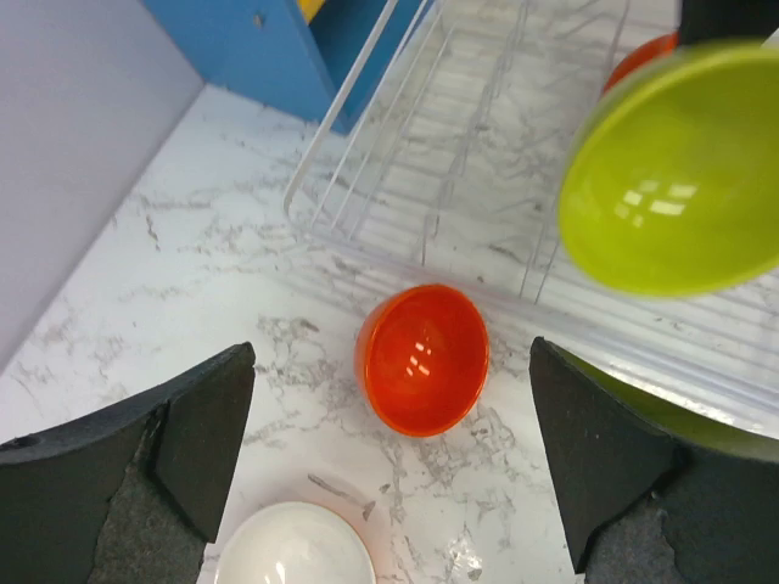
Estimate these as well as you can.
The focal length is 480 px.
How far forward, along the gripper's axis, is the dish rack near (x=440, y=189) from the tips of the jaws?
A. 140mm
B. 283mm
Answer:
B
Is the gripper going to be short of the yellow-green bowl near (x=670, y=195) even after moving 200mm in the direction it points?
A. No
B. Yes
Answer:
A
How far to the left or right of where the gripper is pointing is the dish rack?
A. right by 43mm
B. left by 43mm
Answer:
A
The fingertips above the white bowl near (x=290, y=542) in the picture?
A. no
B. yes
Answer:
B
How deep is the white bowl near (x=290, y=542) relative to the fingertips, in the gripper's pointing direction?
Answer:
6mm
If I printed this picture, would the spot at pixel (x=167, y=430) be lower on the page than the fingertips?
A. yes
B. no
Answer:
A
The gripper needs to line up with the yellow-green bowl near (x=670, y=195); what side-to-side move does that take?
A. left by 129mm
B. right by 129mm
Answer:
B
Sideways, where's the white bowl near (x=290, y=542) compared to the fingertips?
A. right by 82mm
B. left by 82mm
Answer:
B
